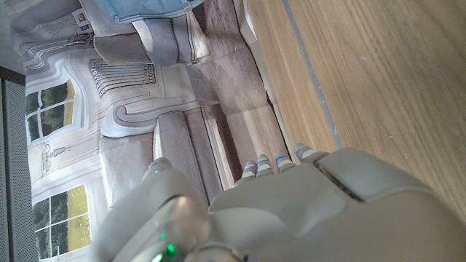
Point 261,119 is 7.0 cm above the table.
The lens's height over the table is 14.9 cm.
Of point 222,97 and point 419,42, point 419,42 is lower.
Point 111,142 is 50.9 cm above the table.
